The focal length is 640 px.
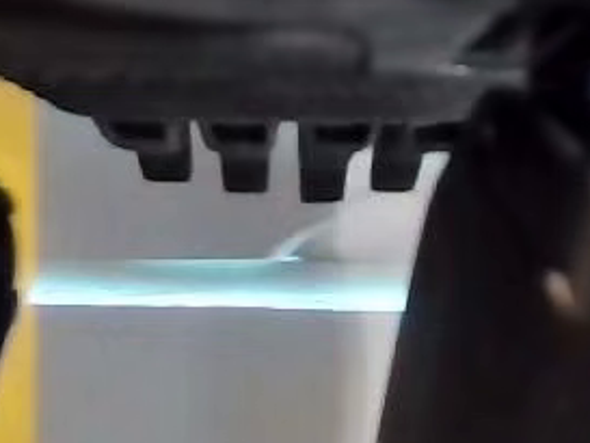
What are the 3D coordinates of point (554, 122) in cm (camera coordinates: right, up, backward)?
(2.2, 0.8, -5.4)

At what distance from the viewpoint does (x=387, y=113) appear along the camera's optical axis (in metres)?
0.076

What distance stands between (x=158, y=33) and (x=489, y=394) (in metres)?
0.042

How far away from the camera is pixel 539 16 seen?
0.180 ft

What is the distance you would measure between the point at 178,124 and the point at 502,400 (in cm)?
6.5

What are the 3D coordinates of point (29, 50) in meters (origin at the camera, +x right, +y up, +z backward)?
(-0.024, 0.016, -0.059)

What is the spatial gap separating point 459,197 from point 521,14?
1.7 centimetres

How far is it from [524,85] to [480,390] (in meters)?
0.028

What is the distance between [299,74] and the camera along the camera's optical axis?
63mm

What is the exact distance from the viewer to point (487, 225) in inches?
2.28

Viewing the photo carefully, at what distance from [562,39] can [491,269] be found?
0.021 meters

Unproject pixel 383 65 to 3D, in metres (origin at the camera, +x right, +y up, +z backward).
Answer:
(0.008, 0.015, -0.061)

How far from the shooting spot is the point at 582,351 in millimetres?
49

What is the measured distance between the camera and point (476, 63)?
0.061 meters

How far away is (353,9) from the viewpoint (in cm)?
5.3

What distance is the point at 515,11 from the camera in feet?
0.178

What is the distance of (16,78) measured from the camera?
0.231ft
